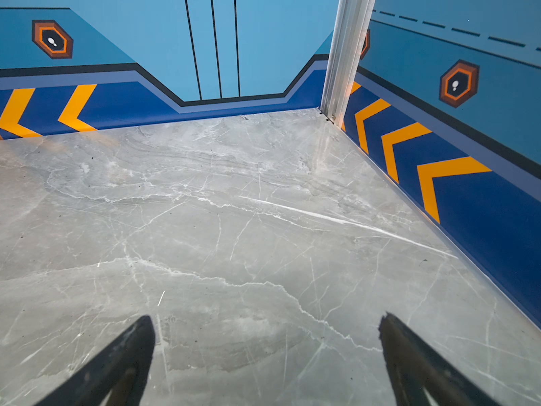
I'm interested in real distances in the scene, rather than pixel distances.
pixel (137, 100) / pixel (457, 42) distance: 45.5 cm
depth reading for pixel (386, 241): 23.3 cm
pixel (137, 100) range from camera: 38.1 cm
pixel (168, 280)/pixel (457, 42) closer to camera: pixel (168, 280)
deeper of pixel (111, 333) and pixel (417, 57): pixel (417, 57)
depth reading for pixel (426, 256): 22.3 cm
